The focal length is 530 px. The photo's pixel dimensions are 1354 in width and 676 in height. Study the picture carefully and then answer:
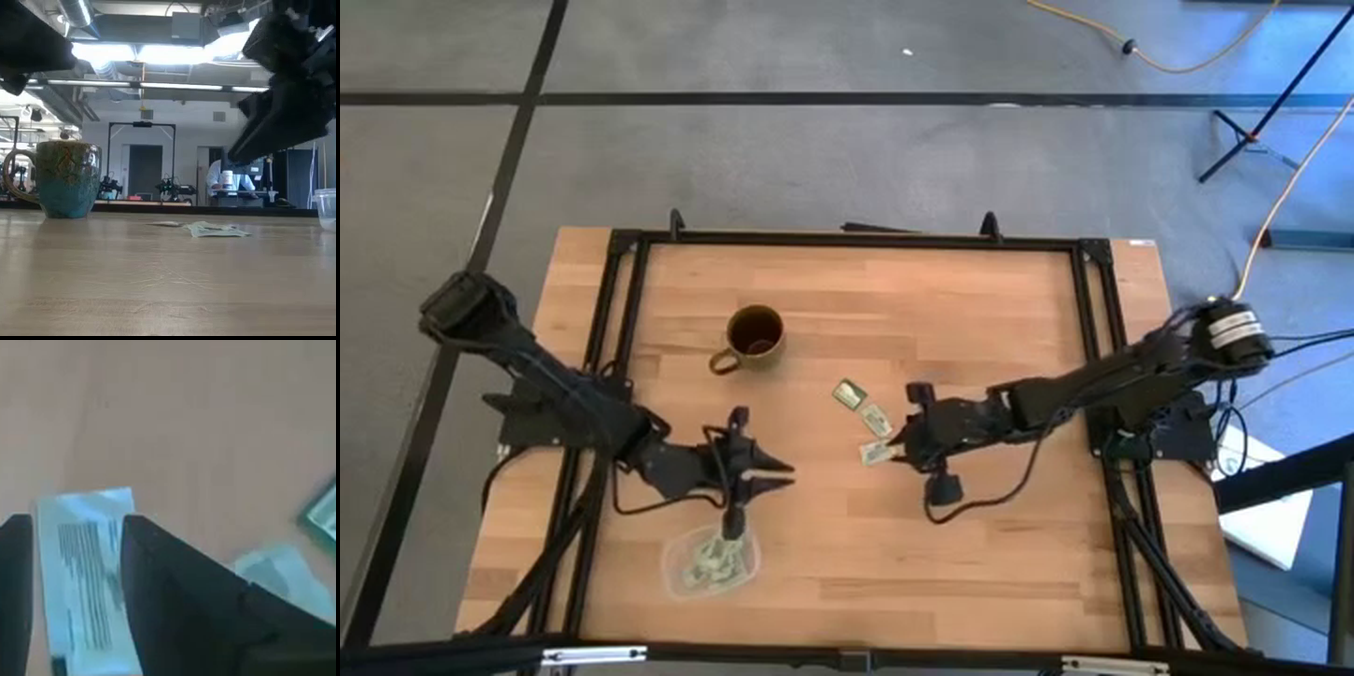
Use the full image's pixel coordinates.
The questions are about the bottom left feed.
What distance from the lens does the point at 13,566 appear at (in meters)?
0.078

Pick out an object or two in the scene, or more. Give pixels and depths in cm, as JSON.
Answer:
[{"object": "Truvia sachet", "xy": [88, 579], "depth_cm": 17.9}]

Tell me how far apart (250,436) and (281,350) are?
5.1 cm

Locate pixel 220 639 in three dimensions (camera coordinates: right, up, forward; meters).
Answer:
(0.006, -0.016, 0.069)

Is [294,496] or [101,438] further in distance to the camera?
[294,496]

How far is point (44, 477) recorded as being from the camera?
0.616 feet

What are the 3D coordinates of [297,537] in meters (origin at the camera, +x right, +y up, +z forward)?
(0.046, -0.010, 0.217)

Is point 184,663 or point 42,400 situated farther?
point 42,400

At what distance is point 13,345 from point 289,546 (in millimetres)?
132

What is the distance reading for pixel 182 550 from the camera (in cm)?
9.2

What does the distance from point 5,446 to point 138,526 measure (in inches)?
4.04

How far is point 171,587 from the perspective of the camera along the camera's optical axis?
0.082 metres

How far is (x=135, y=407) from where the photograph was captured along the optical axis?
8.37 inches

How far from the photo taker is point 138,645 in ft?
0.322

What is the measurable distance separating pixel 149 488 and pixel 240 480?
3.8cm

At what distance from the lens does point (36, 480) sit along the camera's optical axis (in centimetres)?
18.6

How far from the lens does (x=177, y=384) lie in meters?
0.224

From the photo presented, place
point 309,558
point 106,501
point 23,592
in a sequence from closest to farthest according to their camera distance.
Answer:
point 23,592 < point 106,501 < point 309,558
